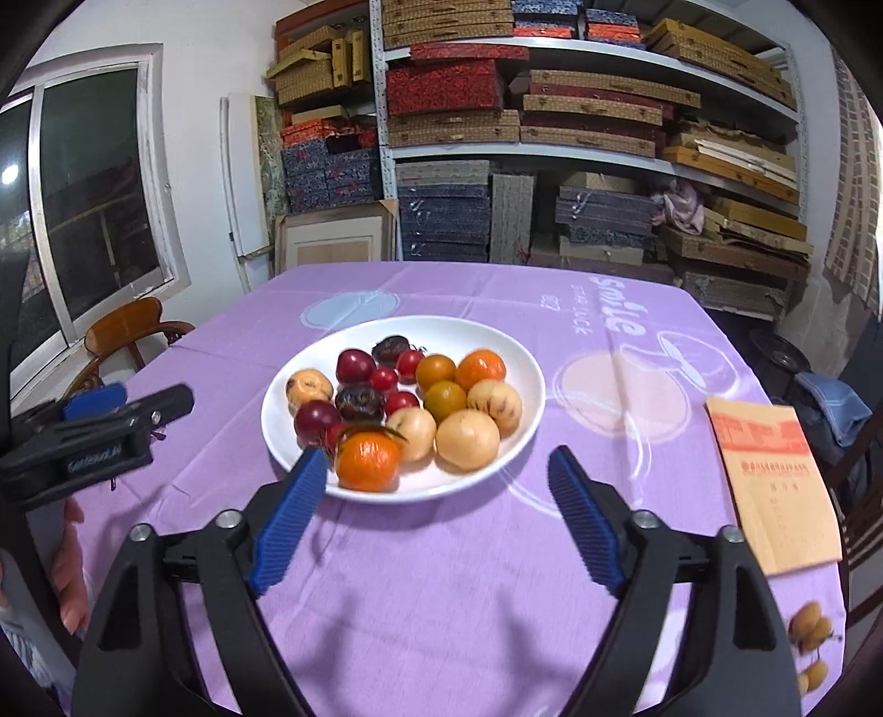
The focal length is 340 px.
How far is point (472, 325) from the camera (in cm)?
38.7
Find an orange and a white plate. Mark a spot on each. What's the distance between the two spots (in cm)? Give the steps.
Orange: at (483, 364), depth ~ 28.9 cm
White plate: at (440, 335), depth ~ 39.9 cm
Difference across the image ~ 5.0 cm
Depth difference = 39.9 - 28.9 = 11.0 cm
Straight-line distance = sqrt(difference across the image**2 + depth difference**2) = sqrt(5.0**2 + 11.0**2) = 12.1 cm
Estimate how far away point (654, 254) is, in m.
1.157
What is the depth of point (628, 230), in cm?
111.4
